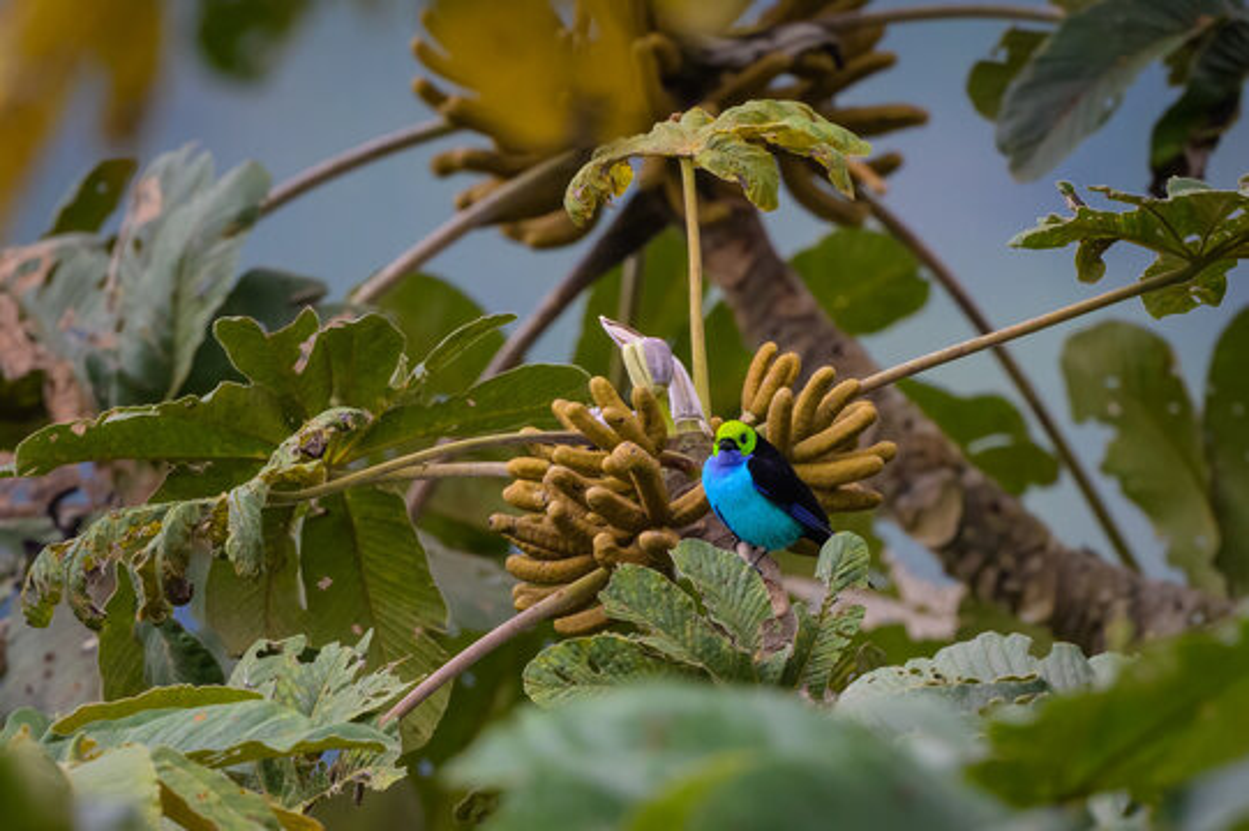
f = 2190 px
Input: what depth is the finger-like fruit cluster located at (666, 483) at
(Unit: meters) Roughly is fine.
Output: 1.15 m
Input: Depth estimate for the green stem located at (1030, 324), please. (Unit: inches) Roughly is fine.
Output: 45 in
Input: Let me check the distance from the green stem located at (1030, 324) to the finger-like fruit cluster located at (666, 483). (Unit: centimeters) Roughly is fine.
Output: 21 cm
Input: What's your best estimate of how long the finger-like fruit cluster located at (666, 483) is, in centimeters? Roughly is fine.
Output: 20 cm
